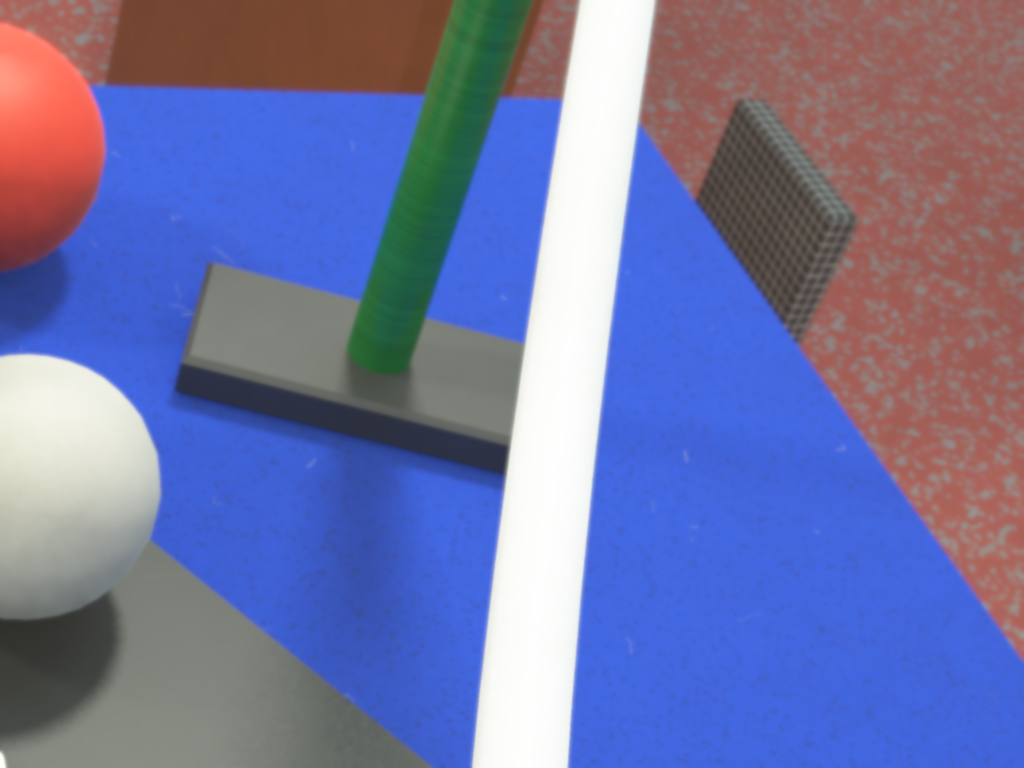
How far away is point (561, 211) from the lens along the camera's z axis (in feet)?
1.099

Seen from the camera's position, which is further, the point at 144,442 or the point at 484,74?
the point at 484,74

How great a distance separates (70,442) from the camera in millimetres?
514

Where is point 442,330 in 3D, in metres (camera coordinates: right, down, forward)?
(-0.022, -0.017, 0.675)

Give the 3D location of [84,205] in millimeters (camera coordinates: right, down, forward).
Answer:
(-128, -53, 638)

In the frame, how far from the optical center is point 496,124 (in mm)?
812

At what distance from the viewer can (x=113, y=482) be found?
52.0 cm

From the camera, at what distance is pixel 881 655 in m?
0.640

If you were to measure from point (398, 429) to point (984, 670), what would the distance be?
19.2 cm

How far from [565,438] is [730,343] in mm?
440

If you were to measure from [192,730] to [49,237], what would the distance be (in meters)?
0.170

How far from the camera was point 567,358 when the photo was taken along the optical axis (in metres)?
0.318

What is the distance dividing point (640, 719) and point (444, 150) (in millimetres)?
167

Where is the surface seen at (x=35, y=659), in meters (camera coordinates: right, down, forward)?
(-0.121, 0.070, 0.543)

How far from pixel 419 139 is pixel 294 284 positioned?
8.9 cm

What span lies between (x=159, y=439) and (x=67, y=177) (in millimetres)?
81

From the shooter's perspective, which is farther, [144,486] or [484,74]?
[484,74]

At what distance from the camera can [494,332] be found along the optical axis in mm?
709

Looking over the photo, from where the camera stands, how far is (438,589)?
60.6cm

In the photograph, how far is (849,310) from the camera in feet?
8.095

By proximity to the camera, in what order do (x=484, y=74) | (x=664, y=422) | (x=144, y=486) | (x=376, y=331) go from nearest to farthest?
(x=144, y=486) < (x=484, y=74) < (x=376, y=331) < (x=664, y=422)

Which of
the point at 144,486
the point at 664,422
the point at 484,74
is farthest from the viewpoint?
the point at 664,422
